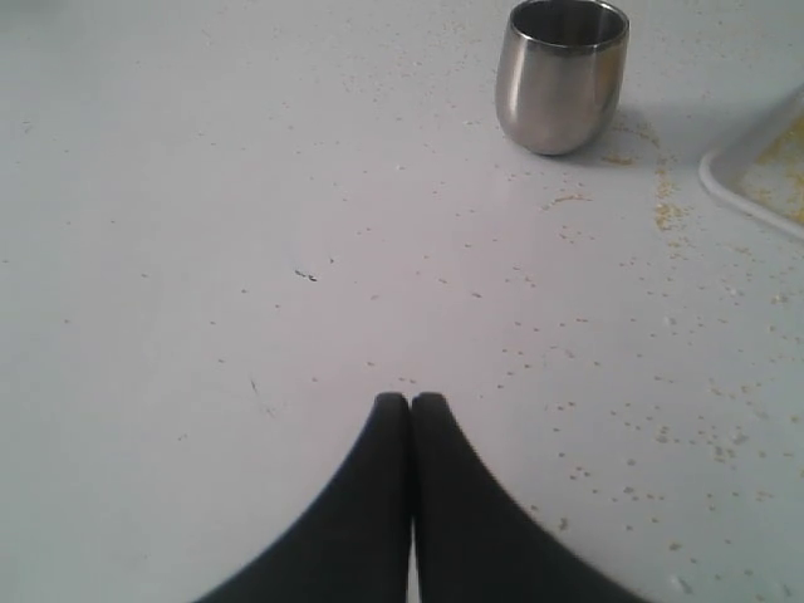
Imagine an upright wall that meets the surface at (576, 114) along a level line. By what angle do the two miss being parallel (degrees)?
3
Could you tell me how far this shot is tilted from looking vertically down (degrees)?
42
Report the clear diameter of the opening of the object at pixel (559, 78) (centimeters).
6
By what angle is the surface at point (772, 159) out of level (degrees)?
1
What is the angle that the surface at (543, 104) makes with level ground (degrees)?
89
